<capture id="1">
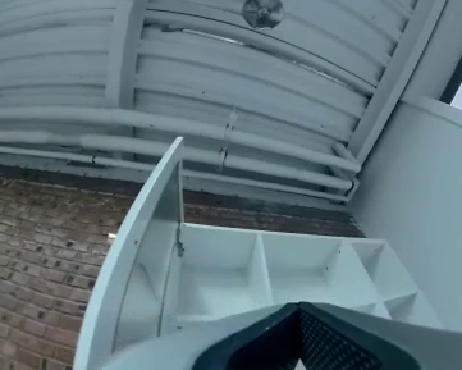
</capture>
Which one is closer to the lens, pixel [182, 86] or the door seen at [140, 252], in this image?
The door seen at [140, 252] is in front.
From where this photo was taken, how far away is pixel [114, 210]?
Depth: 110 centimeters.
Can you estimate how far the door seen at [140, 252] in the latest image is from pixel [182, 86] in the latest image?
The distance is about 137 centimeters.
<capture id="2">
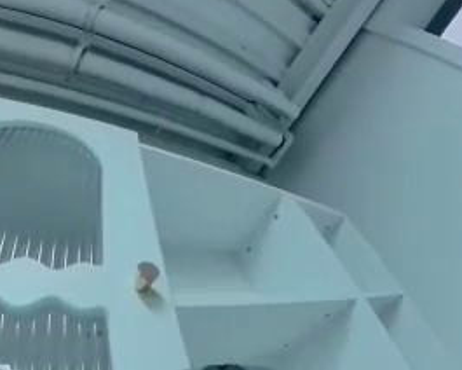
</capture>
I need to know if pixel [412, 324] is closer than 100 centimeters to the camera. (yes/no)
yes
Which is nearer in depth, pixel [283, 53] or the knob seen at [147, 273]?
The nearer one is the knob seen at [147, 273].
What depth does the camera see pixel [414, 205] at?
Roughly 95 centimeters.
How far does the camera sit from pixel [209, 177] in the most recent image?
57 centimeters, roughly.
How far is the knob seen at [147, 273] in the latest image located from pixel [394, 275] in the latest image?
Just about 106 centimeters.
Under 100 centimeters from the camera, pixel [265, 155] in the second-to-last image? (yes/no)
no
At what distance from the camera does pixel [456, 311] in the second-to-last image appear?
The camera is 41 centimeters from pixel [456, 311] in the second-to-last image.
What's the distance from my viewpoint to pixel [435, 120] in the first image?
The camera is 77 centimeters from pixel [435, 120] in the first image.
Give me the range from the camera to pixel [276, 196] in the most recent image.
Estimated at 68 centimeters.
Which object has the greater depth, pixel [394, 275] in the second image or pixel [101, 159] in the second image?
Pixel [394, 275] in the second image.
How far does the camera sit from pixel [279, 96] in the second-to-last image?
The camera is 138 centimeters from pixel [279, 96] in the second-to-last image.
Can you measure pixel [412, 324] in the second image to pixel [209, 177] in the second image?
Roughly 66 centimeters in a straight line.
